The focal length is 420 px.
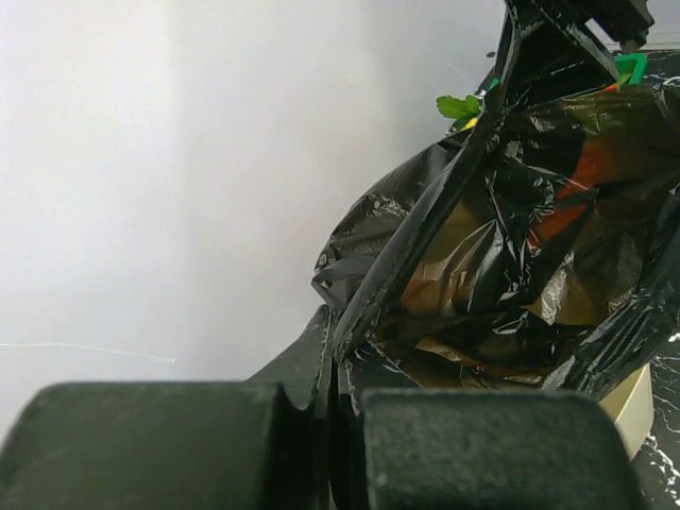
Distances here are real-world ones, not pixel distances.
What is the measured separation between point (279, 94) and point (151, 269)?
341mm

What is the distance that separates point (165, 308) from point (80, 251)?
0.158 m

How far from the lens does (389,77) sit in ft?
2.507

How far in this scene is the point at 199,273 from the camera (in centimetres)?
68.9

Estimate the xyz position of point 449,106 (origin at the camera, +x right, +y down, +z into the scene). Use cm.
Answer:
(19.1, -26.9, 72.8)

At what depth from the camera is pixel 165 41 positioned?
21.31 inches

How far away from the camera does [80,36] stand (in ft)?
1.612

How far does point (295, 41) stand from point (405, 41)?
23.0 cm

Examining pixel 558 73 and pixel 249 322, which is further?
pixel 249 322

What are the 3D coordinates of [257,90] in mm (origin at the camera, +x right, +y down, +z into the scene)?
(-129, -258, 633)

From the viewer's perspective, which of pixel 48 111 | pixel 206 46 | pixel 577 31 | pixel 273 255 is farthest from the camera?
pixel 273 255

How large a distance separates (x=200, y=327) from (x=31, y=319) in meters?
0.245

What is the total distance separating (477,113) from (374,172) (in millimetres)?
218

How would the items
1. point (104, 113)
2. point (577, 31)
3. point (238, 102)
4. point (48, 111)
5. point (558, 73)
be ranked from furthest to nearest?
point (238, 102) > point (104, 113) > point (48, 111) > point (558, 73) > point (577, 31)

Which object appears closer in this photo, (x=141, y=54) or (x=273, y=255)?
(x=141, y=54)

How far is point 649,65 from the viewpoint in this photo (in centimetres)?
68.2

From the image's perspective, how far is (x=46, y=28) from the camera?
47.3 cm

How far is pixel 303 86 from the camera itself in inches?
26.49

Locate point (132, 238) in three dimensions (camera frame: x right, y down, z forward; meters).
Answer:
(-0.308, -0.030, 0.606)

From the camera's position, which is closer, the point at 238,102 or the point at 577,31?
the point at 577,31

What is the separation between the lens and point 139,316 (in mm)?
656

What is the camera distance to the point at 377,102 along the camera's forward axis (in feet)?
2.524

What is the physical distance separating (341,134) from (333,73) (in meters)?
0.103
